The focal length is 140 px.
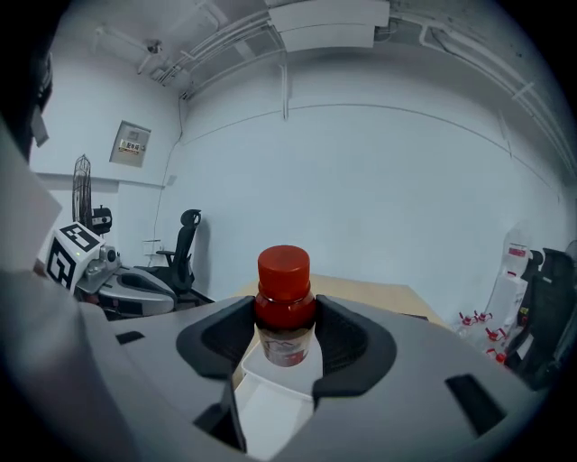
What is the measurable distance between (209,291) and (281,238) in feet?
3.81

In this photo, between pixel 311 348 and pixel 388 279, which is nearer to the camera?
pixel 311 348

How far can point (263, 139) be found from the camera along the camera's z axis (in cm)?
108.6

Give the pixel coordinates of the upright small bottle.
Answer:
(284, 302)

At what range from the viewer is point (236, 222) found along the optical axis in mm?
1213

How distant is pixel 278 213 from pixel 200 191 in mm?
1022

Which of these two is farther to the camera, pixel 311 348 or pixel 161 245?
pixel 161 245

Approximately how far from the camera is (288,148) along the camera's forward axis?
3.326ft

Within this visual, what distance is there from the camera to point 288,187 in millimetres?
1031

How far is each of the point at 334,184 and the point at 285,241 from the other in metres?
0.56

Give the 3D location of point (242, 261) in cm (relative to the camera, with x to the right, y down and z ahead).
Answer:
(-42.7, 29.4, 121.5)

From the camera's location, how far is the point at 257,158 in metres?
1.11

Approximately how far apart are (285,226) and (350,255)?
52.5cm

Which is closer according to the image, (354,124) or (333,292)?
(333,292)

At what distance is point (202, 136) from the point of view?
53.98 inches

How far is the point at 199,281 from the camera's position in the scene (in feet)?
4.83

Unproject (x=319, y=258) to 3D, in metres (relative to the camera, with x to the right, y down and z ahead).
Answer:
(0.232, 0.213, 0.976)

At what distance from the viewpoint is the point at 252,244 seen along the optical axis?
1163 millimetres
